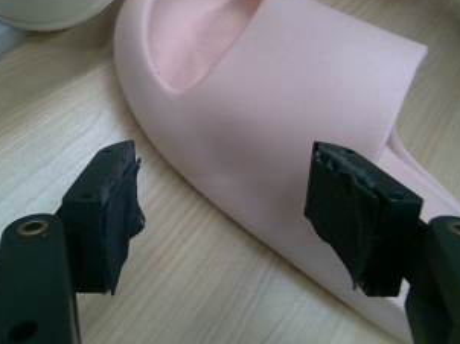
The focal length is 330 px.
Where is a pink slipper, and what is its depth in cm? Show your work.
Location: (258, 73)
Edges: (232, 217), (372, 25)
Size in the image = sqrt((372 - 232)^2 + (217 - 25)^2) = 238 px
True size ≈ 10.7 cm
Depth = focal length * true size / size in the image = 330 * 10.7 / 238 = 14.8 cm
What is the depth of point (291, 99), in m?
0.131
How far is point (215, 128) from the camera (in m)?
0.142
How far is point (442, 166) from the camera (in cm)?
23.6
